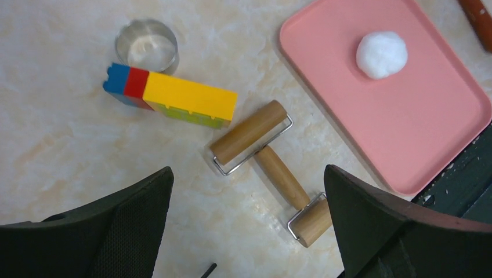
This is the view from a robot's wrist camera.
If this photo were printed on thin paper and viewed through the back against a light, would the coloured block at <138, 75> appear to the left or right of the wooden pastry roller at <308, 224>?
right

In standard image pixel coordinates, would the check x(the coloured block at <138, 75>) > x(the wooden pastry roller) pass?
no

